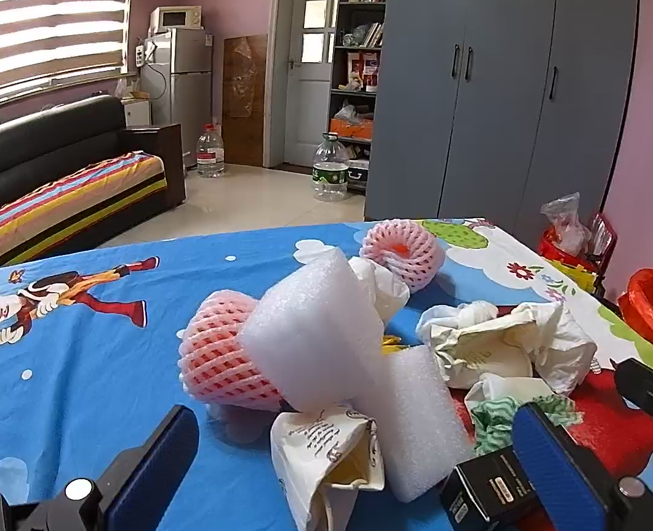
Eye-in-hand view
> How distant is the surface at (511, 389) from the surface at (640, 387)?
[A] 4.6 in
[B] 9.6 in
A
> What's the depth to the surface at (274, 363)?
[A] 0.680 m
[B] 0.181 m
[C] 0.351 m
B
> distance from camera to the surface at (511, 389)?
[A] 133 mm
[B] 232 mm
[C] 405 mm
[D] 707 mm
B
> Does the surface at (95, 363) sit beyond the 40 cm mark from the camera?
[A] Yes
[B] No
B
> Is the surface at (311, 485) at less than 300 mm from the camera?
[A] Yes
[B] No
A
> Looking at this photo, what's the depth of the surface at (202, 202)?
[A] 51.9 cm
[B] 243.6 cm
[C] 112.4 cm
B
